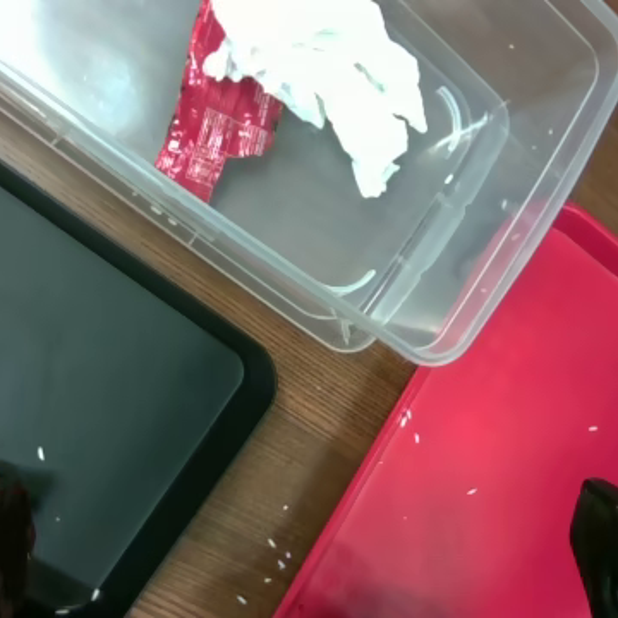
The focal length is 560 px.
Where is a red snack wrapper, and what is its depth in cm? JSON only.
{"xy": [227, 114], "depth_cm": 28.5}
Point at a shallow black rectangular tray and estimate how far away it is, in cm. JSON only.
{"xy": [86, 366], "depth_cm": 29.3}
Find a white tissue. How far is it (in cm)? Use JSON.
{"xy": [311, 45], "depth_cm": 28.1}
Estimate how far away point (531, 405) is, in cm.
36.5
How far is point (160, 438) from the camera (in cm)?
30.4
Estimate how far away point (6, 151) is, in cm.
28.1
